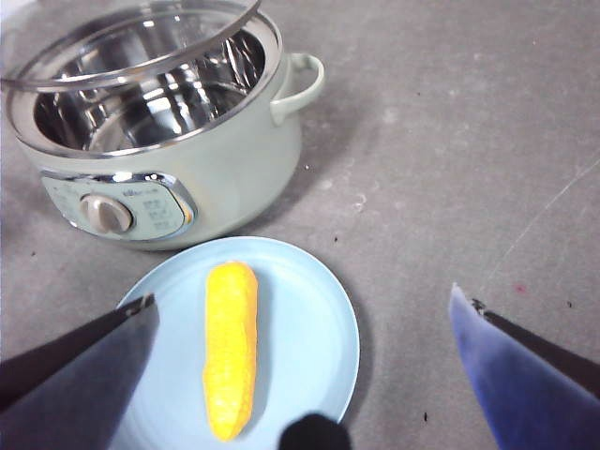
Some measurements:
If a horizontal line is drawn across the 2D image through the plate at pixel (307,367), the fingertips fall above it.
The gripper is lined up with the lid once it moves 20.7 cm left and 10.1 cm up.
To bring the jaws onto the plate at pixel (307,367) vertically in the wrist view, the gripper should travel 14.5 cm down.
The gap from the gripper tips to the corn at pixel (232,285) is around 20.7 cm.
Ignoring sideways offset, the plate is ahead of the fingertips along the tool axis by 14.3 cm.
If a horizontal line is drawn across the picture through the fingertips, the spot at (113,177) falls above it.
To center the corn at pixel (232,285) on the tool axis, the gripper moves 5.9 cm left and 9.3 cm down.
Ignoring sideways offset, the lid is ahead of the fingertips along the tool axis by 34.1 cm.
